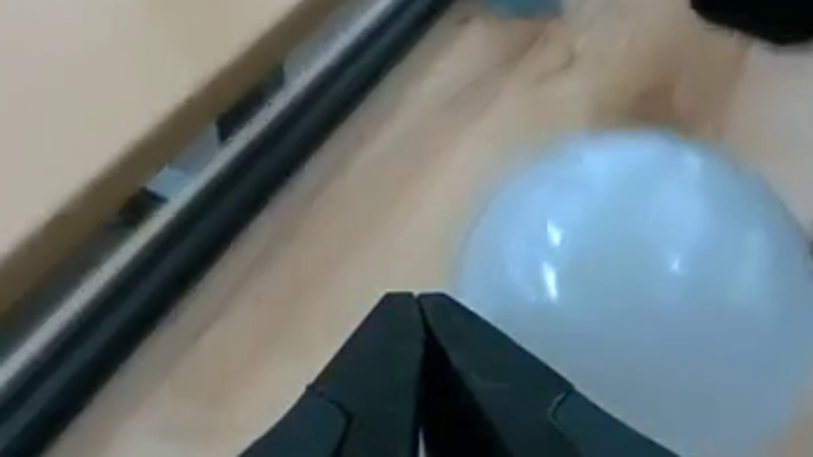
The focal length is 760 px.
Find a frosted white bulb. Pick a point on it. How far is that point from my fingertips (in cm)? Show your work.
Where the fingertips would meet: at (418, 325), depth ≈ 11.0 cm
Frosted white bulb: at (639, 269), depth ≈ 11.4 cm
Forward = object depth - fingertip depth = 11.4 - 11.0 = 0.4 cm
Right of the fingertips ≈ 3.4 cm
Down from the fingertips ≈ -0.8 cm
Straight-line distance = sqrt(forward^2 + right^2 + down^2) = sqrt(0.4^2 + 3.4^2 + (-0.8)^2) = 3.5 cm
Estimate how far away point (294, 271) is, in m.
0.303
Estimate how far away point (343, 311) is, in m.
0.287
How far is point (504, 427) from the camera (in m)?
0.067
